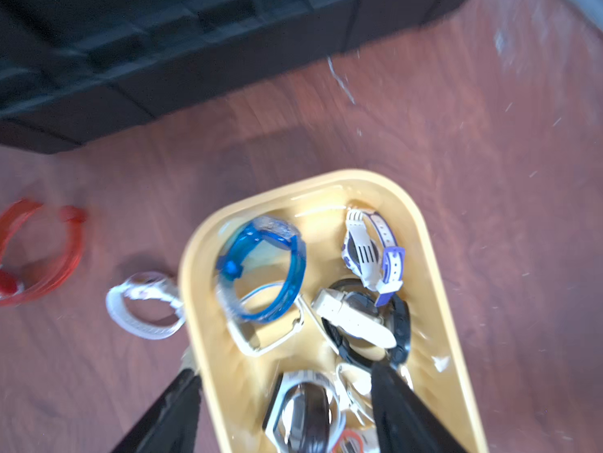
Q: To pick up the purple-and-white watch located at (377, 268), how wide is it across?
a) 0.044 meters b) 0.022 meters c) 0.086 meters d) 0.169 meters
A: a) 0.044 meters
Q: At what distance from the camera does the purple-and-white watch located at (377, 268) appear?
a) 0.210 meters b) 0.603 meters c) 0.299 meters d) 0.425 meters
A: a) 0.210 meters
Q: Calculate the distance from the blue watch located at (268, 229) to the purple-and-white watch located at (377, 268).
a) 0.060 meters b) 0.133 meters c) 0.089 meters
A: c) 0.089 meters
